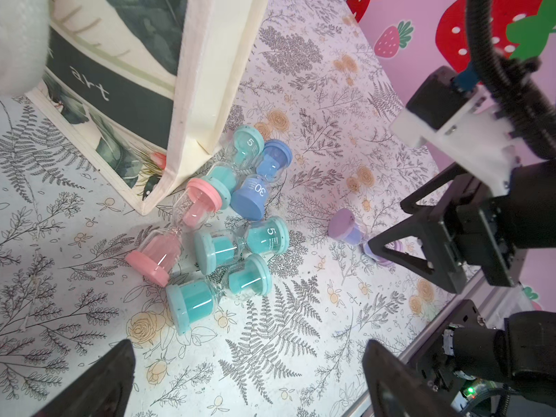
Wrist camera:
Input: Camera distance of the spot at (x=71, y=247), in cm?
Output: 19.6cm
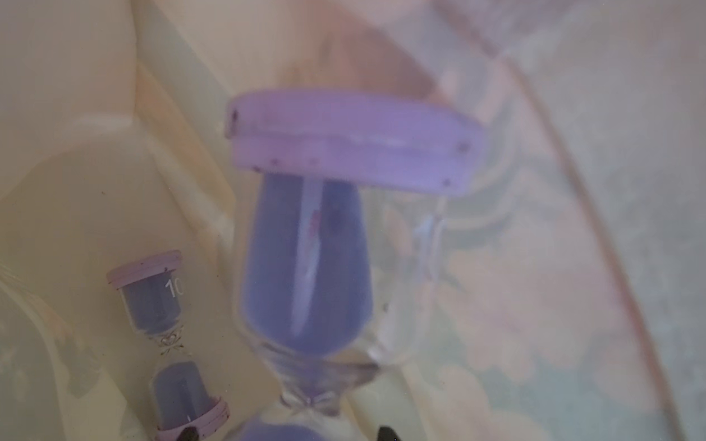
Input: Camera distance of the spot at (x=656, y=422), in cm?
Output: 7.8cm
